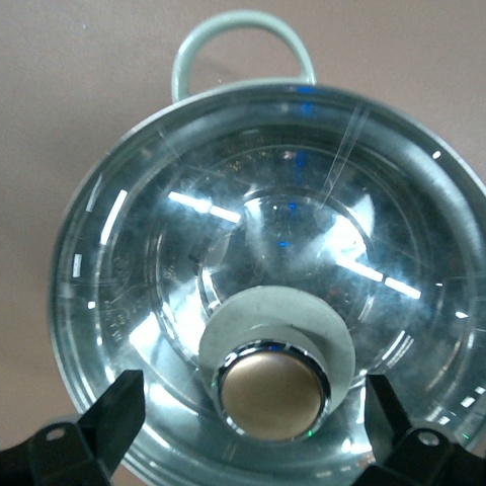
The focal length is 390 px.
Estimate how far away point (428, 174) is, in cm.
19.7
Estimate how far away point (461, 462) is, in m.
0.102
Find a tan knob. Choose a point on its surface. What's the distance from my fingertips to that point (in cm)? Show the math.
Where the fingertips would meet: at (254, 395), depth ≈ 16.4 cm
Tan knob: at (269, 389), depth ≈ 14.0 cm
Ahead = object depth − fingertip depth = 14.0 − 16.4 = -2.4 cm
Right of the fingertips ≈ 0.7 cm
Down from the fingertips ≈ -1.1 cm
Straight-line distance = √(ahead² + right² + down²) = √((-2.4)² + 0.7² + (-1.1)²) = 2.7 cm
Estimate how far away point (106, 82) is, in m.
0.308
